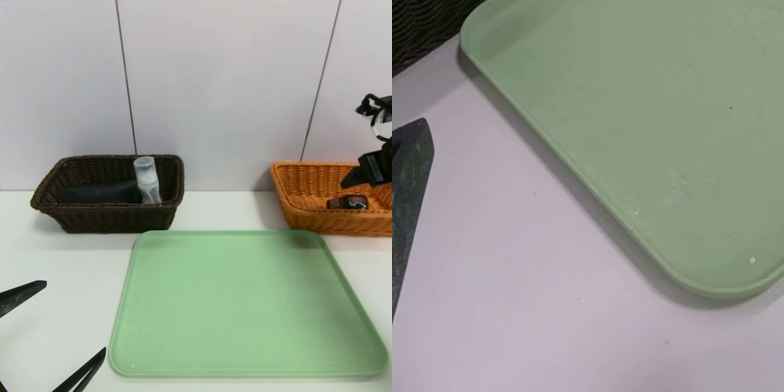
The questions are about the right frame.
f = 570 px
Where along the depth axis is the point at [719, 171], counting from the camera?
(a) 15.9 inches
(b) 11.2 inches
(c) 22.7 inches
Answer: b
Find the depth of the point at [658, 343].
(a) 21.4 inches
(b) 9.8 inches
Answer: b
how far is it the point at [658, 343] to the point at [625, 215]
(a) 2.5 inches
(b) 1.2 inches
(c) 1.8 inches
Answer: a
